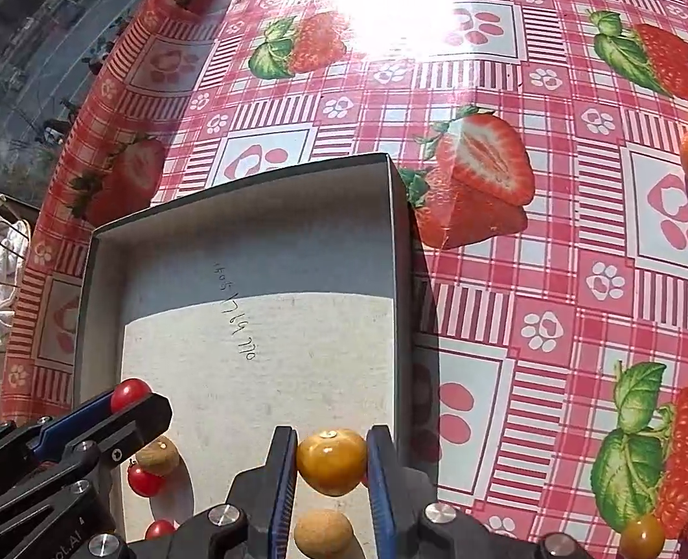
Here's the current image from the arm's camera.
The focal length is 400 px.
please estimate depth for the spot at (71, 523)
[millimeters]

About 74 mm from the camera.

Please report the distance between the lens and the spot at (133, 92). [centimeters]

That's 29.2 cm.

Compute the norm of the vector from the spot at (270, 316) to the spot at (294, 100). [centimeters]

Around 15.0 cm.

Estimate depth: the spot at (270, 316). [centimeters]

Close to 20.5 cm.

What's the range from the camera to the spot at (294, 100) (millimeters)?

Estimated at 253 mm.

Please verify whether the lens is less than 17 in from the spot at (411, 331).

Yes.

